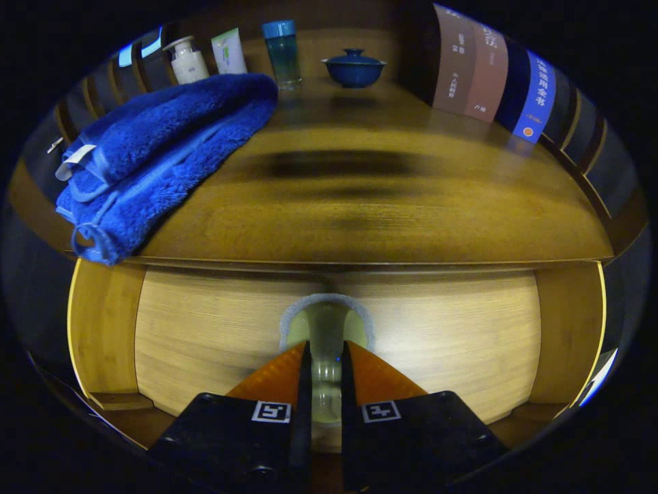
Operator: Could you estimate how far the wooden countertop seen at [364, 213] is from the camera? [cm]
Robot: ~9.6 cm.
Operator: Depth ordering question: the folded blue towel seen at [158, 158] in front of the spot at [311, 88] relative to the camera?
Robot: Yep.
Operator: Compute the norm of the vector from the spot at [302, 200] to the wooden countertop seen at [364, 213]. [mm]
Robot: ~29 mm.
